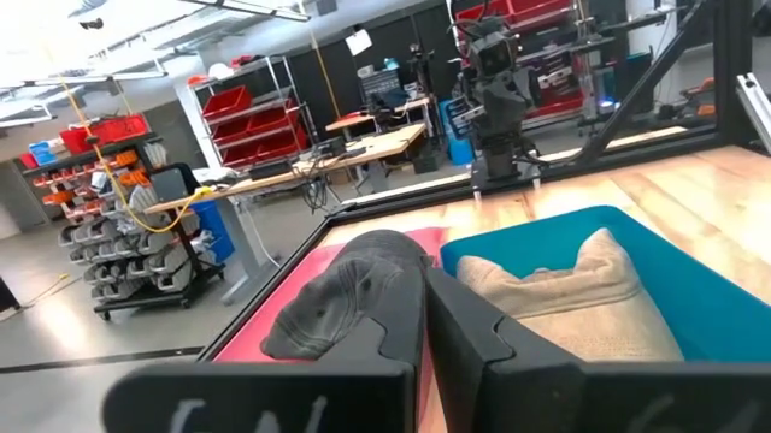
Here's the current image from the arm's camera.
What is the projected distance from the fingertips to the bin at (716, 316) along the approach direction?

About 128 millimeters

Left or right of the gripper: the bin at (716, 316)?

Right

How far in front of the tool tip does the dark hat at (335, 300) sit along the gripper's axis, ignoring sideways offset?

About 223 millimeters

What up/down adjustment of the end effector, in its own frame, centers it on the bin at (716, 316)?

Down: 96 millimeters

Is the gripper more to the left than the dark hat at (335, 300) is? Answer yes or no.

No

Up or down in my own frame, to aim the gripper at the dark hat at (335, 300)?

Down

